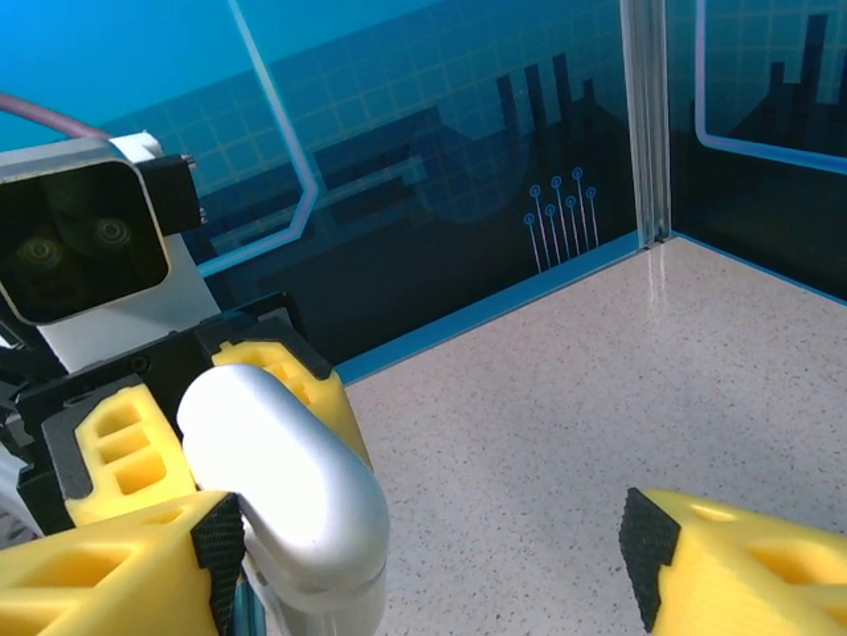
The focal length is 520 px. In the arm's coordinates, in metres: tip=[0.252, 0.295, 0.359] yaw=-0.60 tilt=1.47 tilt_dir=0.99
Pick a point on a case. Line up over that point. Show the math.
Case: pixel (285, 490)
Going straight down, the gripper lands: below the picture
Error right in the picture: about -0.025 m
Error up in the picture: about 0.002 m
Picture right, in the arm's axes = (cos(yaw), sin(yaw)) = (cos(-0.60), sin(-0.60)) = (0.825, -0.565)
Picture up, in the arm's axes = (-sin(yaw), cos(yaw)) = (0.565, 0.825)
Move = error right * picture right + error up * picture up = -0.025 * (0.825, -0.565) + 0.002 * (0.565, 0.825) = (-0.019, 0.016) m
New position = tip + move = (0.252, 0.295) + (-0.019, 0.016) = (0.233, 0.311) m
Length of the move = sqrt((-0.019)^2 + 0.016^2) = 0.025 m
Already lined up (within 0.02 m)? 0.025 >= 0.02, so no
